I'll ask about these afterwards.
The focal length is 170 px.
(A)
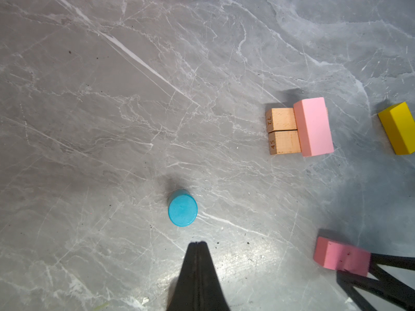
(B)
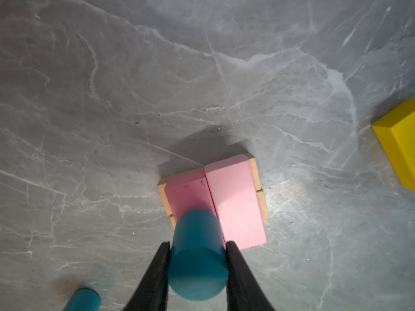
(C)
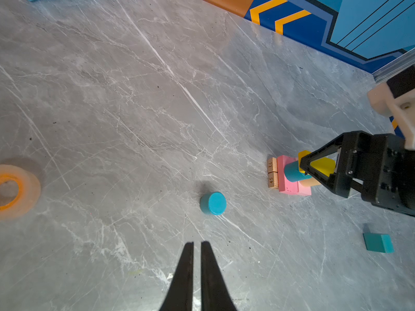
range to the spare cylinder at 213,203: 238 millimeters.
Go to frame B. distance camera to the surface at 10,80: 119 millimeters.
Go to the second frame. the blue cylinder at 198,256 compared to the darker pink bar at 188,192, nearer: The blue cylinder.
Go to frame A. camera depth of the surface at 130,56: 192 millimeters.
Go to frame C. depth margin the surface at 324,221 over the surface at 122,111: 101 millimeters.
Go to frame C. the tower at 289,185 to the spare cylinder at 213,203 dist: 144 millimeters.
